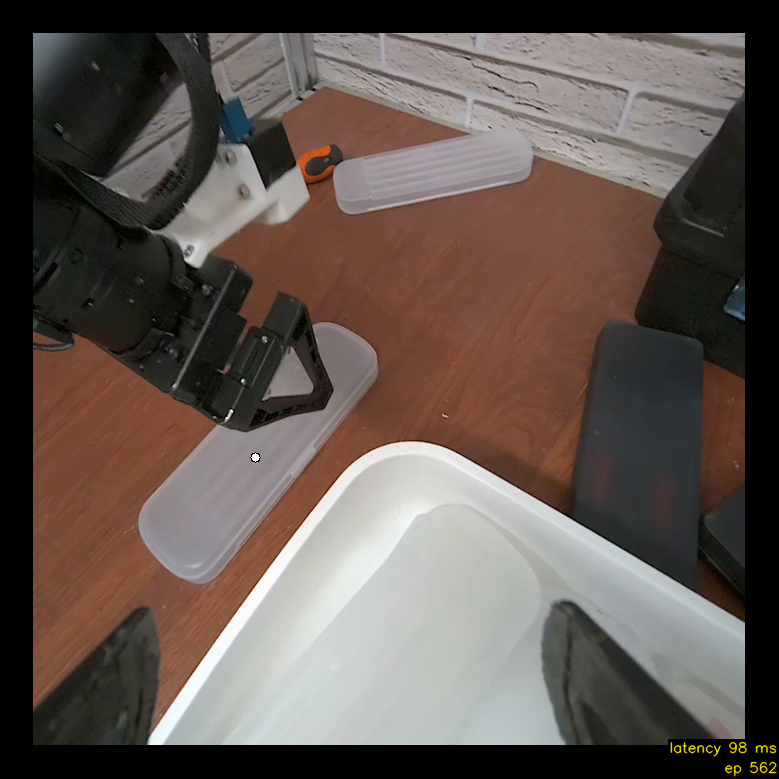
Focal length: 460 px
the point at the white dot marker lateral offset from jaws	Left 3.2 inches
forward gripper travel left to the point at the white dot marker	9.1 inches
